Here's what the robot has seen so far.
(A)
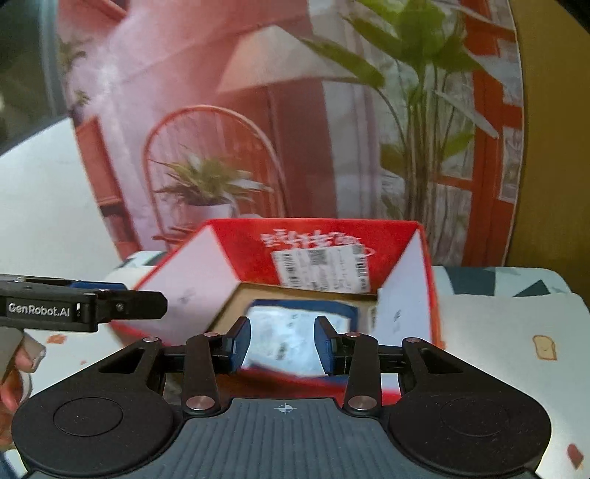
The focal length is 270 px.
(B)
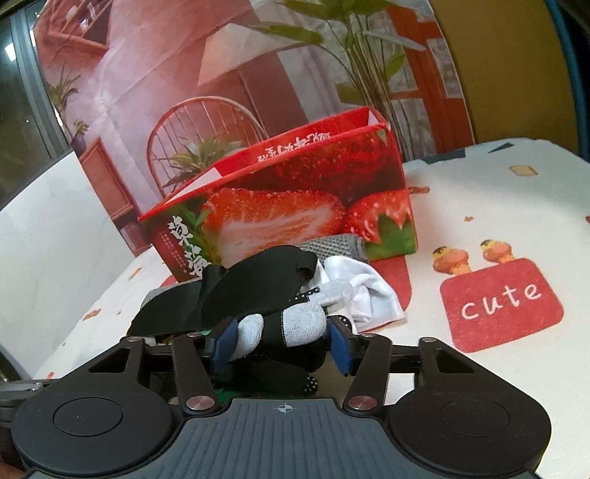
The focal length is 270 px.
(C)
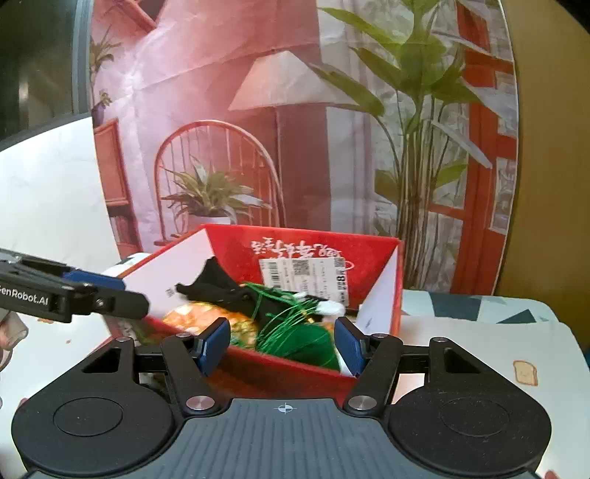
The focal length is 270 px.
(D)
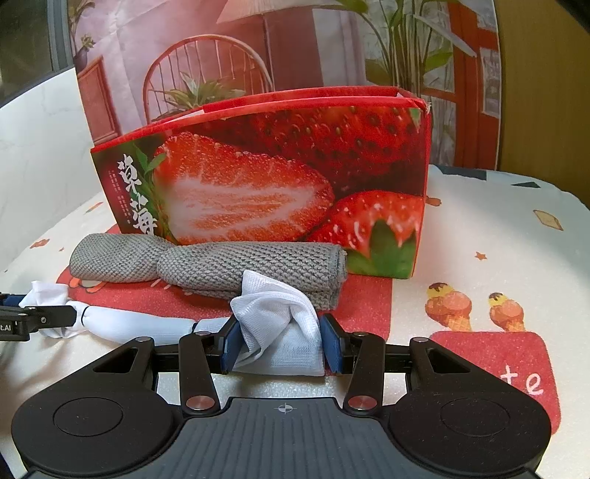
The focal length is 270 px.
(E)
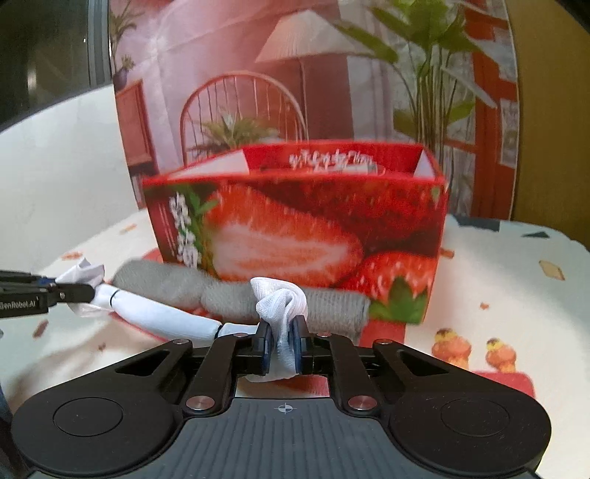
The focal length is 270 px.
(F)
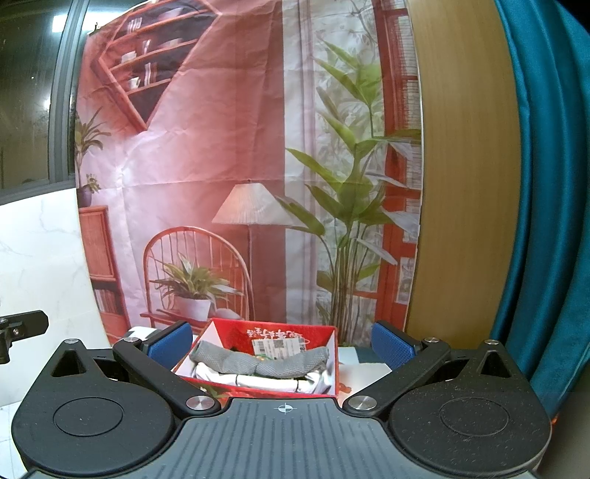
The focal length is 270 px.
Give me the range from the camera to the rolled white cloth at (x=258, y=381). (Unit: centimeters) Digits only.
49.2

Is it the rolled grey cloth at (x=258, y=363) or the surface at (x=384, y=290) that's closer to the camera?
rolled grey cloth at (x=258, y=363)

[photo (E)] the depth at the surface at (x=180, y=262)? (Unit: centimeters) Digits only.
31.9

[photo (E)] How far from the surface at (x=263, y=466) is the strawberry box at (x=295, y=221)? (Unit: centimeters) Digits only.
19.7

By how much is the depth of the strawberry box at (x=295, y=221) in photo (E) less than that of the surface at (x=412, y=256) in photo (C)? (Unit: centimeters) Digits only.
32.4

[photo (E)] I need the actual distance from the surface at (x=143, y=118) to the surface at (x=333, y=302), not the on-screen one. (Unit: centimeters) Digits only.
94.3

